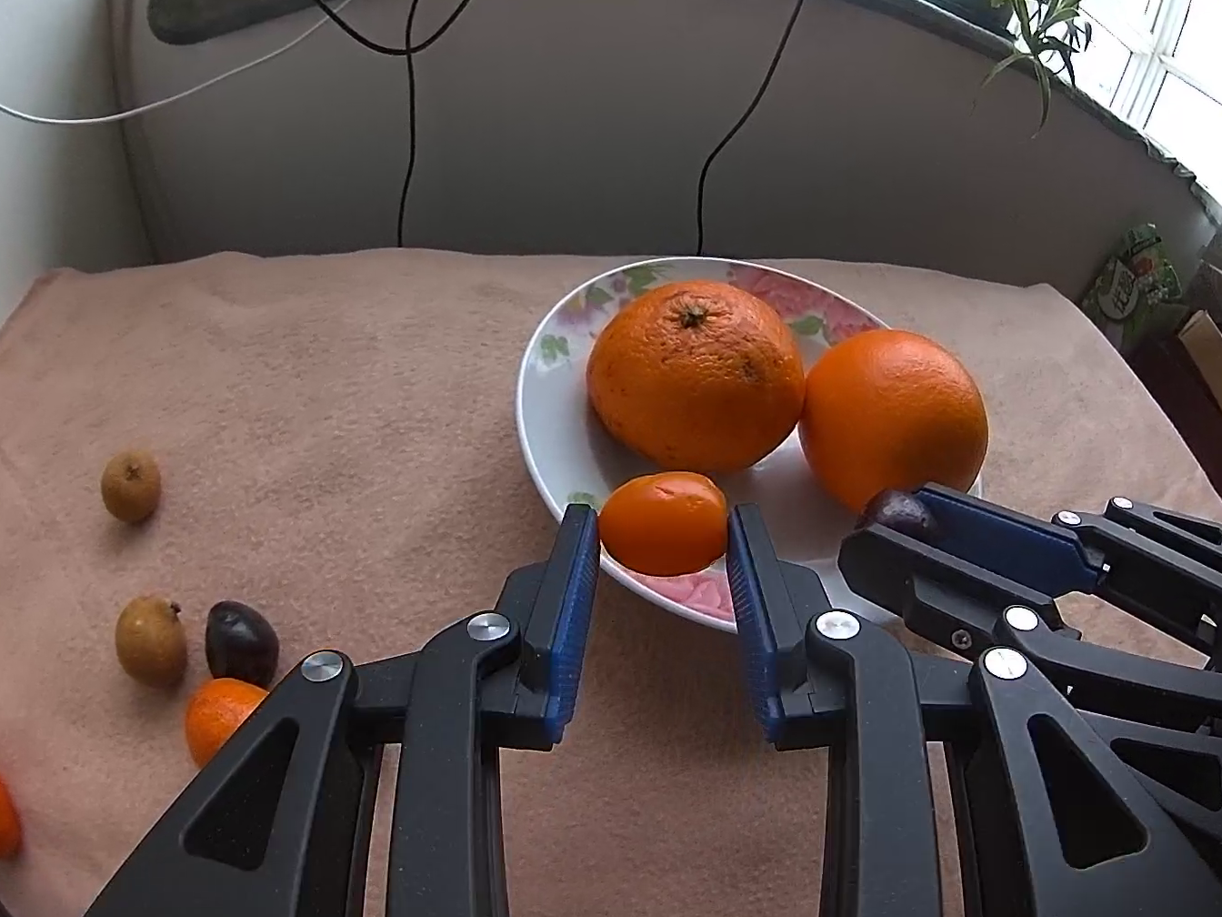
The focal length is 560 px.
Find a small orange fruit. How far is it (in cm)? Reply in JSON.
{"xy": [666, 525], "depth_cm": 11.2}
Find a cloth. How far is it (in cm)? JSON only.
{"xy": [322, 409], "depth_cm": 18.8}
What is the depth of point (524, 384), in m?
0.180
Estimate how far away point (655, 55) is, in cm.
35.0
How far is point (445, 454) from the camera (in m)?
0.190
